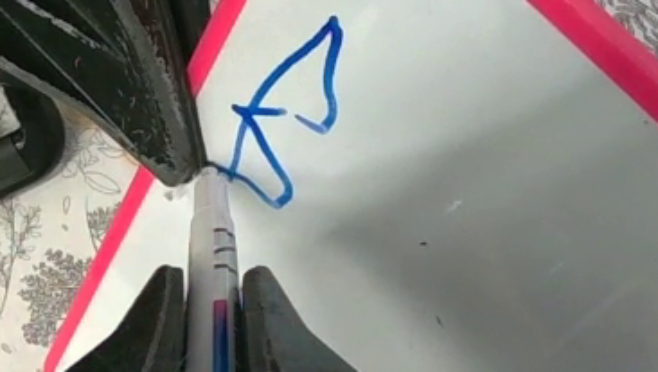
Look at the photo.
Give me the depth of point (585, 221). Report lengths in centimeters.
roughly 14.3 cm
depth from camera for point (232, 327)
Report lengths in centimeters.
roughly 12.5 cm
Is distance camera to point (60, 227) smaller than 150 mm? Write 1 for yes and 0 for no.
0
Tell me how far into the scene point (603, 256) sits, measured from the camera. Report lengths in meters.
roughly 0.144 m
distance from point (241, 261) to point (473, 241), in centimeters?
roughly 7.0 cm
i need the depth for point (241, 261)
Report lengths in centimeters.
roughly 20.7 cm
